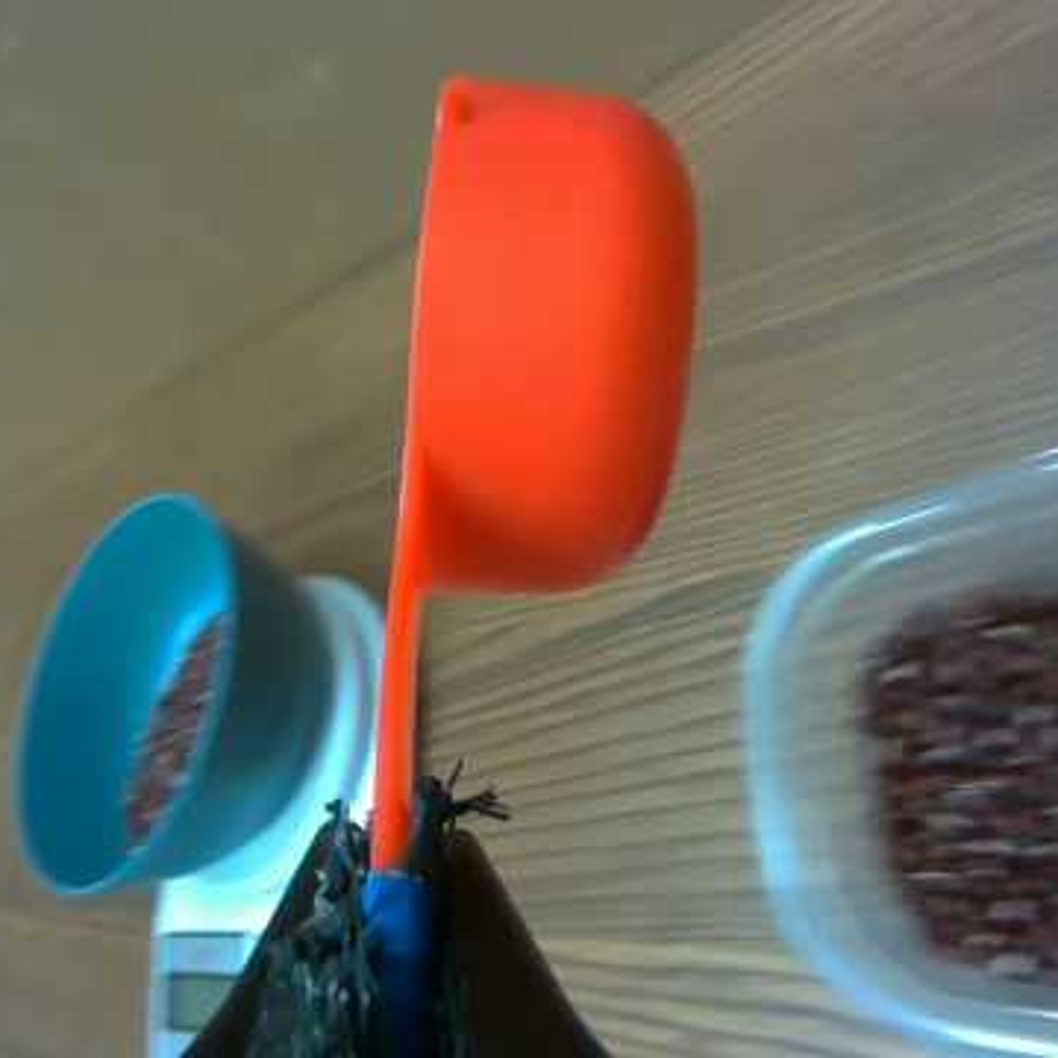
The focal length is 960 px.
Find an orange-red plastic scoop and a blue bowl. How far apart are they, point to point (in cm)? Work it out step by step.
Orange-red plastic scoop: pixel (559, 254), depth ≈ 9.9 cm
Blue bowl: pixel (168, 574), depth ≈ 45.9 cm
Gap across the image ≈ 14.6 cm
Depth gap = 45.9 - 9.9 = 36.0 cm
Distance = √(gap across the image² + depth gap²) = √(14.6² + 36.0²) = 38.8 cm
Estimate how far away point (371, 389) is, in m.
0.520
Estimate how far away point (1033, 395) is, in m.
0.280
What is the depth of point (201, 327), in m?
0.652
